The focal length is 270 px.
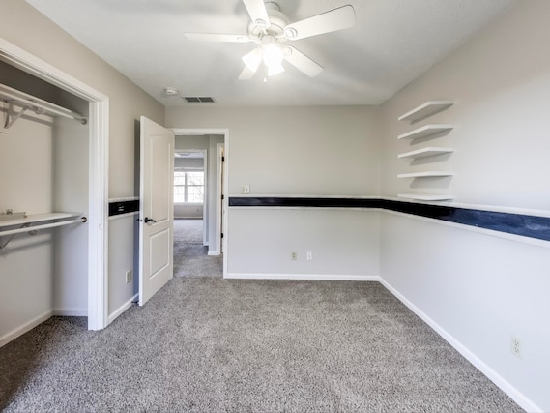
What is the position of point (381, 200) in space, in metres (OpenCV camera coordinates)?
(1.33, -0.07, 3.43)

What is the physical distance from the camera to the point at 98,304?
2.19 m

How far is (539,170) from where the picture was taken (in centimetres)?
148

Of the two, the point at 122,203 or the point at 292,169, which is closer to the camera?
the point at 122,203

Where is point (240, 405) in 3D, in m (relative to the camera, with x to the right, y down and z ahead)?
(-0.20, 1.11, 1.49)

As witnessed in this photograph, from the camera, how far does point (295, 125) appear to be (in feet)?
11.4

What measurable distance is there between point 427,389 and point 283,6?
2.46 metres

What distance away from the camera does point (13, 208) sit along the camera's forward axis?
2.03 m

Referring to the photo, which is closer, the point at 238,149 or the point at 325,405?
the point at 325,405

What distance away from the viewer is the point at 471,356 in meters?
1.94

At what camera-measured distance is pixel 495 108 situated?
1765 millimetres

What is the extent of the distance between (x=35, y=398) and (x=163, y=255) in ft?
5.76

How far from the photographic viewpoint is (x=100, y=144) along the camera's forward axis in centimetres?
217

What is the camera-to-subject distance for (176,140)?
522 centimetres

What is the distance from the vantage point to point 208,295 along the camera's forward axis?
2956 mm

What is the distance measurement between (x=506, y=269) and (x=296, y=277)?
2248 millimetres

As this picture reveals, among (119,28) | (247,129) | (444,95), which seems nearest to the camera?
(119,28)

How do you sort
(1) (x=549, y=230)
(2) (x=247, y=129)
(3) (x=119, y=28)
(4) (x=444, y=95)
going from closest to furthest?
(1) (x=549, y=230) < (3) (x=119, y=28) < (4) (x=444, y=95) < (2) (x=247, y=129)

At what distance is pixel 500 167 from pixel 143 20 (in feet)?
8.10

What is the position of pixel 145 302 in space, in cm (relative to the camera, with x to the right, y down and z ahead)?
(-134, 98, 269)

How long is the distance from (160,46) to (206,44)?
0.37 metres

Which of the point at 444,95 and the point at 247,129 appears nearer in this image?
the point at 444,95

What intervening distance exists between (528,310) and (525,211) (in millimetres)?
565
